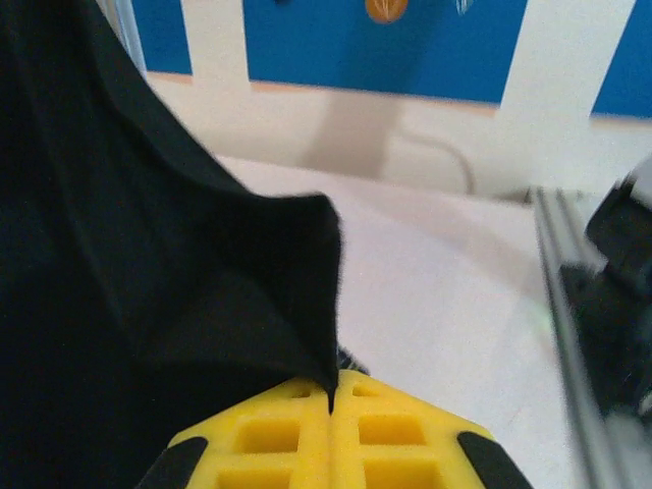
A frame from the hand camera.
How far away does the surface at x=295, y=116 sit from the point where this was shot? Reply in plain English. 27.7 in.
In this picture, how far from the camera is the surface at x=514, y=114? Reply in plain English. 23.6 in or so.
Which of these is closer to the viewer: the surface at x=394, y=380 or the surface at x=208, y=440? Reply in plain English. The surface at x=208, y=440, it seems.
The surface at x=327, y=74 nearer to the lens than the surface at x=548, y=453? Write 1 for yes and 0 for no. 0
